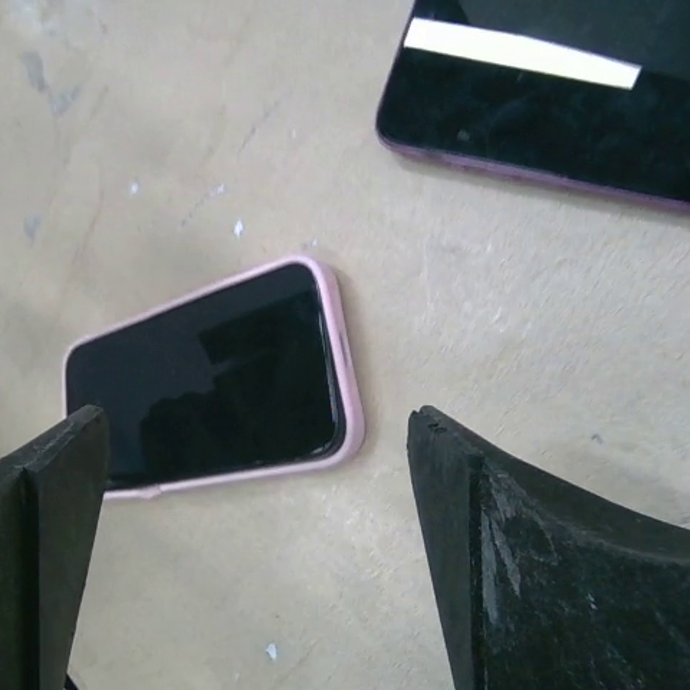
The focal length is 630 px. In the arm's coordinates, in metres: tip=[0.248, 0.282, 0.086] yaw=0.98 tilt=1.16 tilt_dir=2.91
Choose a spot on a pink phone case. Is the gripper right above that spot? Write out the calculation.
Pink phone case: pixel (327, 281)
Where the gripper would land: (399, 425)
Error right in the image: about -0.020 m
Error up in the image: about 0.049 m
Image right, in the arm's axes = (cos(yaw), sin(yaw)) = (cos(0.98), sin(0.98)) = (0.557, 0.830)
Image up, in the arm's axes = (-sin(yaw), cos(yaw)) = (-0.830, 0.557)
Move = error right * image right + error up * image up = -0.020 * (0.557, 0.830) + 0.049 * (-0.830, 0.557) = (-0.052, 0.011) m
Target = tip + move = (0.248, 0.282) + (-0.052, 0.011) = (0.196, 0.293) m
Length of the move = sqrt((-0.052)^2 + 0.011^2) = 0.053 m
Lined up (within 0.02 m)? 0.053 >= 0.02, so no
